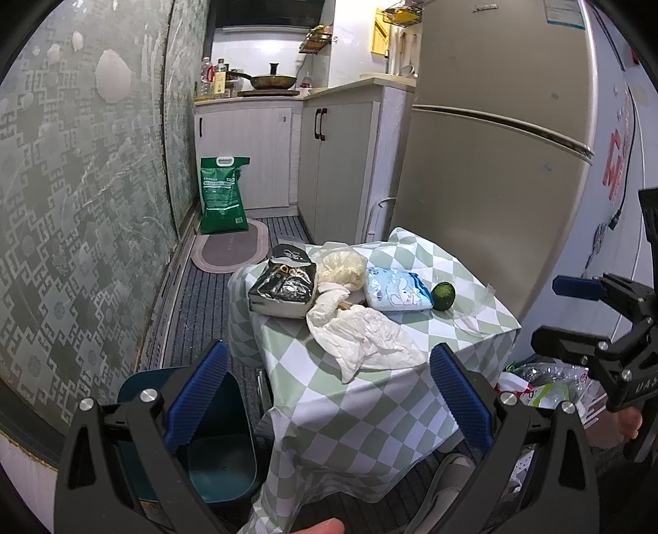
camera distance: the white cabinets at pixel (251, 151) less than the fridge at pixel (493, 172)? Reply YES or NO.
NO
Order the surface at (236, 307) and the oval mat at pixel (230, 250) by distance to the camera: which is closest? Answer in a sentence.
When the surface at (236, 307) and the oval mat at pixel (230, 250) are compared by distance to the camera, the closer is the surface at (236, 307).
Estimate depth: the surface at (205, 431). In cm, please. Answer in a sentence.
The surface at (205, 431) sits 44.9 centimetres from the camera.
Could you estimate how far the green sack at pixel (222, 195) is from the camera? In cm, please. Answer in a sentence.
The green sack at pixel (222, 195) lies at roughly 121.7 centimetres from the camera.
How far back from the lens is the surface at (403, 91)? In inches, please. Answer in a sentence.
The distance between the lens and the surface at (403, 91) is 18.4 inches.
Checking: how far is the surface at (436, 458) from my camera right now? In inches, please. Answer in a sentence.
The surface at (436, 458) sits 18.3 inches from the camera.
